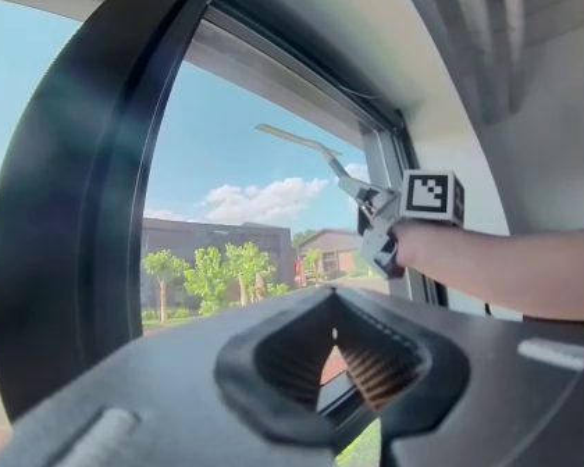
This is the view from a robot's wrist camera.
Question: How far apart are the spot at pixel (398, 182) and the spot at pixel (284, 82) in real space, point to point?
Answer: roughly 52.2 centimeters

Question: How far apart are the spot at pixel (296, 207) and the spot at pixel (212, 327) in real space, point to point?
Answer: roughly 46.7 centimeters

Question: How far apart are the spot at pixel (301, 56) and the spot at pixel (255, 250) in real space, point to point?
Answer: roughly 45.5 centimeters

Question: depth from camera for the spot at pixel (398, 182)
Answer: About 69.0 centimeters.

